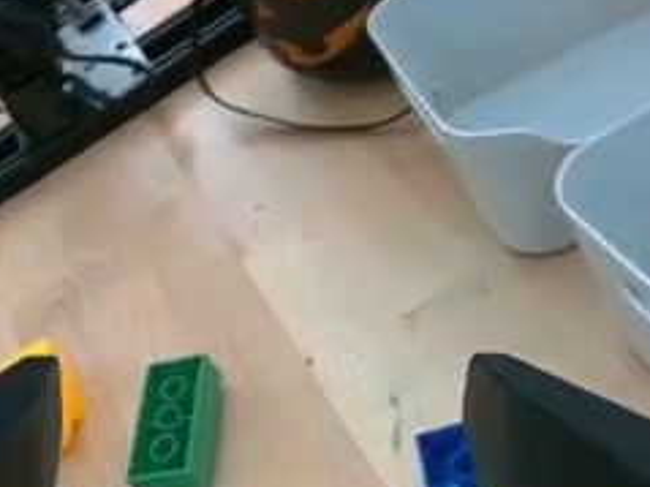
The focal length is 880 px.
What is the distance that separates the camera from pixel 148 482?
373 millimetres

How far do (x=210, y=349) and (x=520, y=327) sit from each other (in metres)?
0.151

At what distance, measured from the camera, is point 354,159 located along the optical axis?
507mm

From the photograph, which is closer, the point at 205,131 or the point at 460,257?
the point at 460,257

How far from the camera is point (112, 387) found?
1.479 ft

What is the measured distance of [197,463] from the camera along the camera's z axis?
37.6cm

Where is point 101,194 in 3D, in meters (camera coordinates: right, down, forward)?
(-0.153, -0.033, 0.585)

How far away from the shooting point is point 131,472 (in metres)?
0.378

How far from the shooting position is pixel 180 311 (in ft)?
1.552

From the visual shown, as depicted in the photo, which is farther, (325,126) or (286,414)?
(325,126)

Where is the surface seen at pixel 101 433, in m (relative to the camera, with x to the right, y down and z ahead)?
(-0.113, 0.096, 0.431)

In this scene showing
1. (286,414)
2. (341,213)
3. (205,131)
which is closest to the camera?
(286,414)

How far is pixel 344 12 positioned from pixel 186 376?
0.726 feet

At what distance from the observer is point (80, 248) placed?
0.551m

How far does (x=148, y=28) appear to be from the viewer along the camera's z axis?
71.6 cm

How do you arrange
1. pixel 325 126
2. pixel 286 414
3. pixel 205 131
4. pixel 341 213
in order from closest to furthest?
pixel 286 414 → pixel 341 213 → pixel 325 126 → pixel 205 131

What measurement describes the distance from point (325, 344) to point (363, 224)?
3.08 inches

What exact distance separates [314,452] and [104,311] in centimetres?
17.7

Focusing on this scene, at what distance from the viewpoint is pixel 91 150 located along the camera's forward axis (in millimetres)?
632

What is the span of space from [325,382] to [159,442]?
0.079 meters

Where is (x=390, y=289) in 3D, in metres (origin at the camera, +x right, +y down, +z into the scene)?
(0.028, 0.022, 0.429)

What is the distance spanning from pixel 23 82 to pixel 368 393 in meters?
0.362
